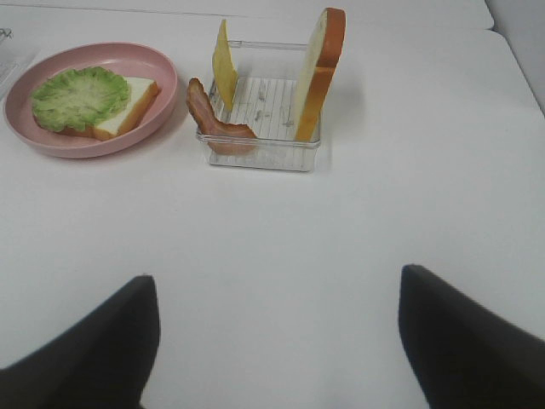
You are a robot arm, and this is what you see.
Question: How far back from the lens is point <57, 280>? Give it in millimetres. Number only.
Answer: 389

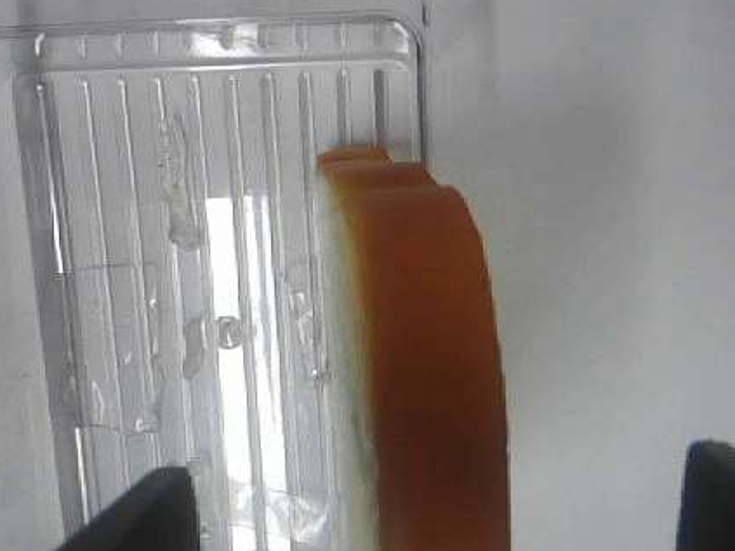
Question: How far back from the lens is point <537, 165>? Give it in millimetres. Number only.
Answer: 250

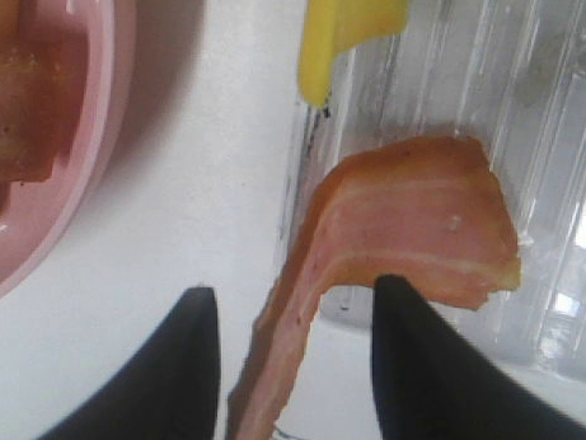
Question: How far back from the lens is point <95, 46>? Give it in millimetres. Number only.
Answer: 165

